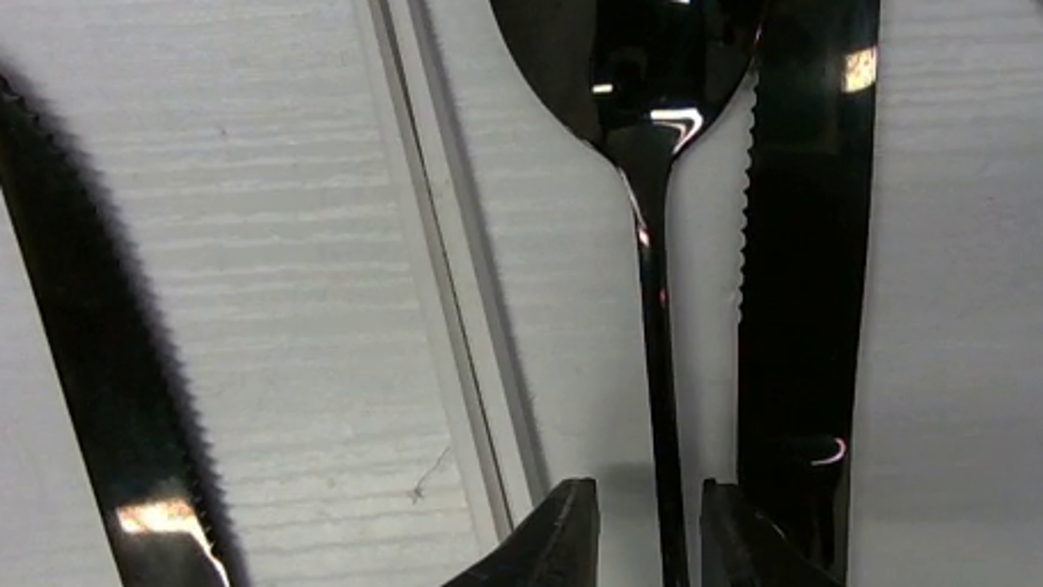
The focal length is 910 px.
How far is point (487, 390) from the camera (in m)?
0.150
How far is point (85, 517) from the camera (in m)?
0.160
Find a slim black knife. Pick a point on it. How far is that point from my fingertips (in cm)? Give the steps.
Where the fingertips would meet: at (645, 501), depth ≈ 14.9 cm
Slim black knife: at (182, 585), depth ≈ 16.0 cm
Forward = object depth - fingertip depth = 16.0 - 14.9 = 1.1 cm
Right of the fingertips ≈ -8.3 cm
Down from the fingertips ≈ 1.7 cm
Total distance = sqrt(forward^2 + right^2 + down^2) = sqrt(1.1^2 + (-8.3)^2 + 1.7^2) = 8.5 cm
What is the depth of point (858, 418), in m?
0.150
